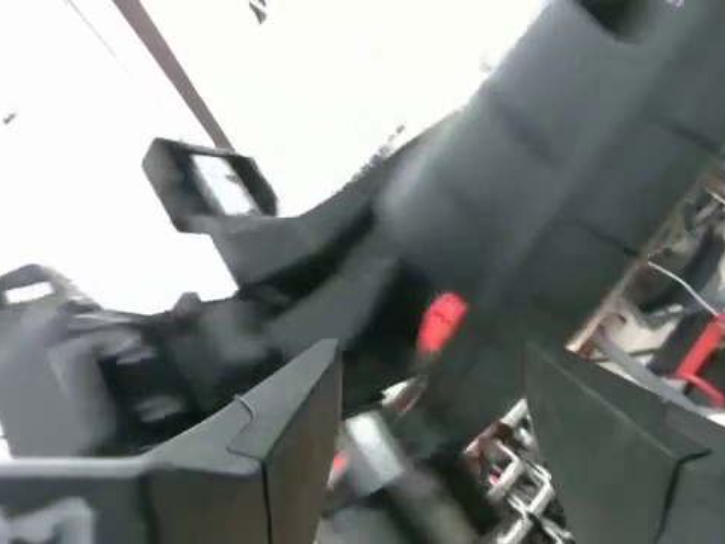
**Given the point at (305, 401) and the slide at (579, 138), return the one farther from the camera.**
The slide at (579, 138)

**Who's closer to the camera, the point at (387, 449) or the point at (3, 210)?**
The point at (387, 449)

**what is distance of the point at (112, 363) to the camera**
13.7 centimeters

**which is deeper the point at (322, 280) or the point at (101, 374)**
The point at (322, 280)

**How far do you reckon the slide at (579, 138) is from the point at (305, 401)?**
7.8 centimeters

**Guess how far the point at (256, 266) is from the lens.**
15.3 centimeters

**How far are the point at (112, 363) and the point at (322, 280) from each other?**
6.3 centimeters

**Tell me the distance between the point at (387, 449) and the point at (256, 266).**
7.0 centimeters

